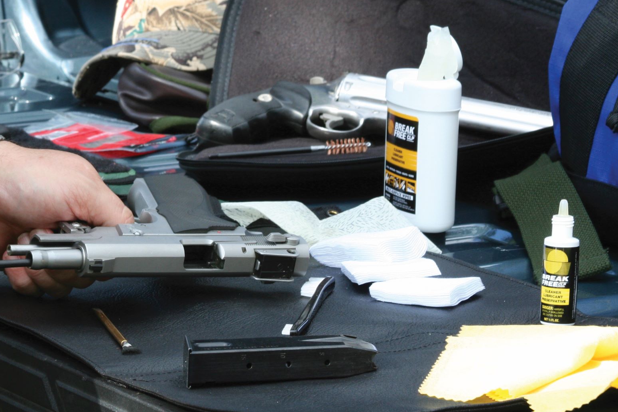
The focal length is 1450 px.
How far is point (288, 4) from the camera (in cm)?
134.9
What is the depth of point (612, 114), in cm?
98.4
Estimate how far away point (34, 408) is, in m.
0.884
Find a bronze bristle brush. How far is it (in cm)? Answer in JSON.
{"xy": [287, 151], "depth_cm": 116.2}
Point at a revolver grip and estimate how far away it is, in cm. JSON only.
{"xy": [256, 116], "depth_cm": 119.9}
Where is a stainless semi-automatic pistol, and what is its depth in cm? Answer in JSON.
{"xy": [166, 239], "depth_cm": 91.7}
